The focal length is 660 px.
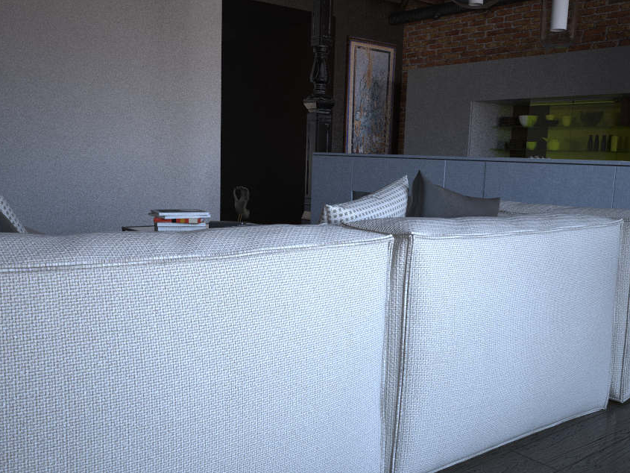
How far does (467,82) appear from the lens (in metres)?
6.81

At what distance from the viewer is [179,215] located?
3.44 meters

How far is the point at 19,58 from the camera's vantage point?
5798 mm

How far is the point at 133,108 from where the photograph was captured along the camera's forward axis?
6449 millimetres

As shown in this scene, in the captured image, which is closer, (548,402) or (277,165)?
(548,402)

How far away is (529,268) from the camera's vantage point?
1.83 meters

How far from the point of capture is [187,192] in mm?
6892

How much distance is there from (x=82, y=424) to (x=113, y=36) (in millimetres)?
5818

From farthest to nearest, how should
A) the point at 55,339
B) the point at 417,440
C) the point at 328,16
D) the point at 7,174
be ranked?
1. the point at 7,174
2. the point at 328,16
3. the point at 417,440
4. the point at 55,339

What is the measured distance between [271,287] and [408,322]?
428mm

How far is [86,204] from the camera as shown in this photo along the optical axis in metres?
6.28

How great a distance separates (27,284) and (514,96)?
600cm

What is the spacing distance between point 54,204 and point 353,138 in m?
3.58

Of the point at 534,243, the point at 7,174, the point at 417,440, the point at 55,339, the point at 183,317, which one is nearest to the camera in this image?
the point at 55,339

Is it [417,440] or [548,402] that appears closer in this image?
[417,440]

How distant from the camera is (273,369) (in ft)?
4.24

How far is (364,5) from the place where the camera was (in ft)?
26.3

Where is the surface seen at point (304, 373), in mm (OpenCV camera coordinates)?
(-21, 279, 1341)

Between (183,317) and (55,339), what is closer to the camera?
(55,339)

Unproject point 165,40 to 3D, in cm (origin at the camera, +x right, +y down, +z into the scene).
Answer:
(-146, -191, 657)

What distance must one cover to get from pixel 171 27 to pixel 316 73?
79.4 inches

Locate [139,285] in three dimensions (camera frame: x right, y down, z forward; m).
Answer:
(-0.30, 0.08, 1.15)

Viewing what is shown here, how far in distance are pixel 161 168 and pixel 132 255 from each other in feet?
18.7
